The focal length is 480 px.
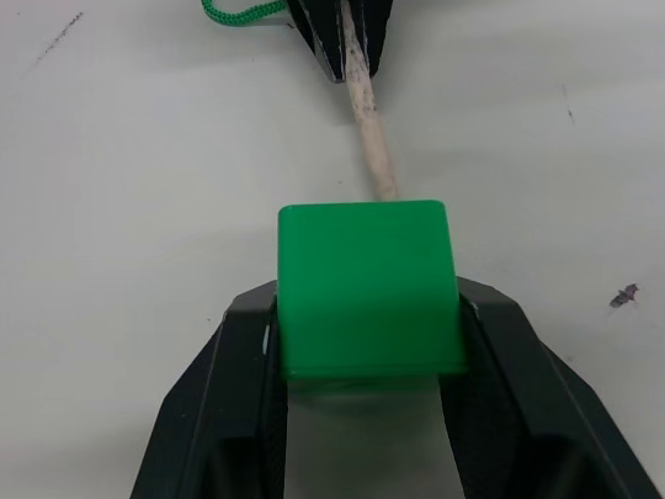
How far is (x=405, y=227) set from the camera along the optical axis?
7.9 cm

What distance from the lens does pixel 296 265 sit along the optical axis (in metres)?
0.077

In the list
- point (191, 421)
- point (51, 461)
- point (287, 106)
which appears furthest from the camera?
point (287, 106)

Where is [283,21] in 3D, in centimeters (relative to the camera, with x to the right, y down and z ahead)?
(-1.3, -6.2, 13.1)

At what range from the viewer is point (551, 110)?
121 millimetres

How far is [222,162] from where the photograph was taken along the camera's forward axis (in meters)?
0.115

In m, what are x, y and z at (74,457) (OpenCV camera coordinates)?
(-0.050, 0.040, 0.089)

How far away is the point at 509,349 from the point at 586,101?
0.085 m

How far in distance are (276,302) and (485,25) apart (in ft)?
0.325

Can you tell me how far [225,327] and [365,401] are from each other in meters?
0.033

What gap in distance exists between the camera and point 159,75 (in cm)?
12.5

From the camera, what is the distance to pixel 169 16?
13.3cm

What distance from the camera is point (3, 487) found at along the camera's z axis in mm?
87

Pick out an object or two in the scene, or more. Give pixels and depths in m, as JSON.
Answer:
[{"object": "block", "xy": [370, 288], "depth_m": 0.075}]

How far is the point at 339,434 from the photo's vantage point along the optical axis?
8.7 centimetres

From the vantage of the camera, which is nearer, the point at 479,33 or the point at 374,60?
the point at 374,60

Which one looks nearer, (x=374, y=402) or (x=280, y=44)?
(x=374, y=402)

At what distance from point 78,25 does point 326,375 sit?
124mm
